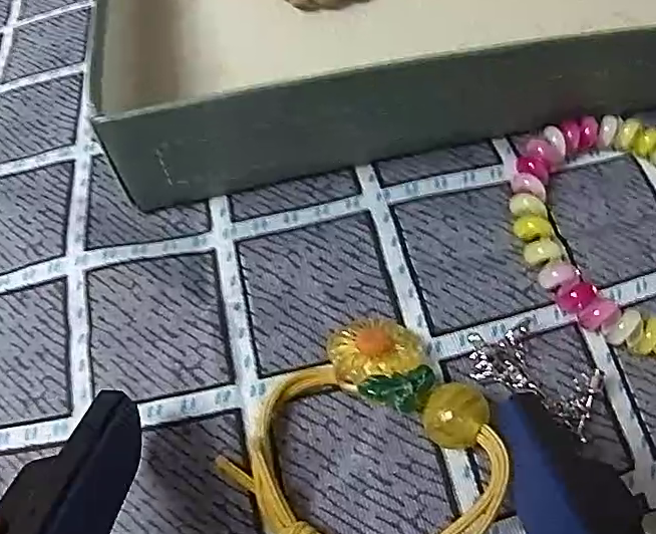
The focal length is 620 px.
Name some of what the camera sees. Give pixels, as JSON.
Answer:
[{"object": "yellow hair tie", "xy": [367, 456]}]

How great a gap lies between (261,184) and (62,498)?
9.9 centimetres

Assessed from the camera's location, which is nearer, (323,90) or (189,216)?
(323,90)

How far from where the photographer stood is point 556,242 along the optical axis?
0.14m

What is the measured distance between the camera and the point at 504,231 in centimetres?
15.0

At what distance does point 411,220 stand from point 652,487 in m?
0.09

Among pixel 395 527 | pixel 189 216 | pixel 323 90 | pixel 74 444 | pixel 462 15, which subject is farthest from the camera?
pixel 462 15

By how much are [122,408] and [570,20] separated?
18.3cm

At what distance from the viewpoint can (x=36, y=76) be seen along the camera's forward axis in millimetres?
197

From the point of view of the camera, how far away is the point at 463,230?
0.495 ft

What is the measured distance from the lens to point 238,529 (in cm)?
11.7

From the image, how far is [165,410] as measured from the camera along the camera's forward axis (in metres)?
0.13

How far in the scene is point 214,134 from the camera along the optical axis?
0.14m

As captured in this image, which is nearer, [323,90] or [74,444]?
[74,444]

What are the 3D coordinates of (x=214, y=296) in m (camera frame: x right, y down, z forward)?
(-0.027, 0.007, 0.146)

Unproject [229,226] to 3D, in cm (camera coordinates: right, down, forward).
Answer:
(-2.5, -1.0, 15.6)

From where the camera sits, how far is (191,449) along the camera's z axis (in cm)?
12.7

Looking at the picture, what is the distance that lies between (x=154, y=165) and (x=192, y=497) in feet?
0.26
